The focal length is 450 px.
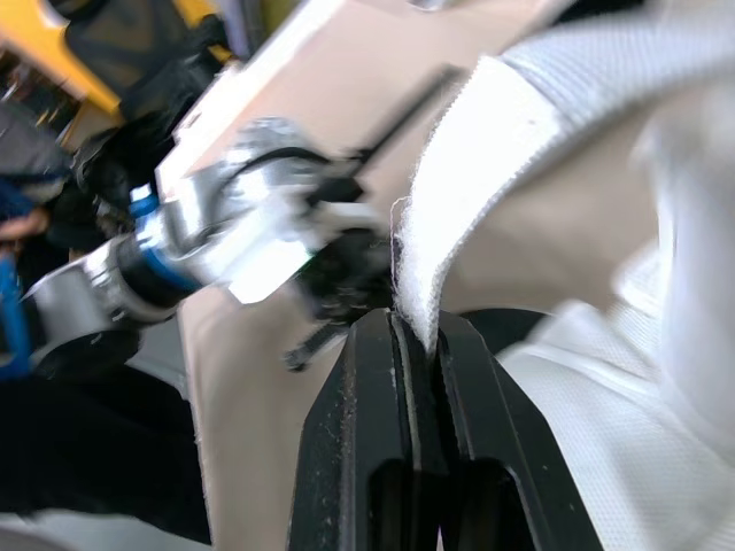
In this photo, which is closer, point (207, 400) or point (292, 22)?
point (207, 400)

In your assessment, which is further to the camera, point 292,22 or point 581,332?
point 292,22

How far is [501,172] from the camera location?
65 mm

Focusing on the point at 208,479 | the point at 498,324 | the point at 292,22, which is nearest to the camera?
the point at 498,324

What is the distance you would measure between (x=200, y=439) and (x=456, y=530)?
0.311 meters

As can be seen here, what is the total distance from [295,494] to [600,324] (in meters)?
0.162

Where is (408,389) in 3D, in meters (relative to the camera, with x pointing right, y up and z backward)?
(0.006, -0.016, -0.066)

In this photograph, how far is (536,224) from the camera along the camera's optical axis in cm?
25.6

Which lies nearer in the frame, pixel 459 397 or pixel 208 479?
pixel 459 397

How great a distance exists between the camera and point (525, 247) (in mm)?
253

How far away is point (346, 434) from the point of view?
5.9 centimetres

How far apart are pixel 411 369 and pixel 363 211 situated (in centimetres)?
16.0

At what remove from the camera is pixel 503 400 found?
6.5 centimetres

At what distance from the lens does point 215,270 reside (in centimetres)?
17.2

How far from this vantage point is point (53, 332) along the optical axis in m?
0.285

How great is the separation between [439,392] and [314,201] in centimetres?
13.9

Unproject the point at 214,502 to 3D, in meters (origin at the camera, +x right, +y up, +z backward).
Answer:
(-0.099, -0.145, -0.291)

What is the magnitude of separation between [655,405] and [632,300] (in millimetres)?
50

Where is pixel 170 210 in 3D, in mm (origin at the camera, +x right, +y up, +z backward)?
(-117, 42, -268)

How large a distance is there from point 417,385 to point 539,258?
200 mm

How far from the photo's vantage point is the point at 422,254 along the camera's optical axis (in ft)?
0.252

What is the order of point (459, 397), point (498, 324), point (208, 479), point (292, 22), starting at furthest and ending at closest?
1. point (292, 22)
2. point (208, 479)
3. point (498, 324)
4. point (459, 397)

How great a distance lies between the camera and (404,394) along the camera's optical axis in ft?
0.213
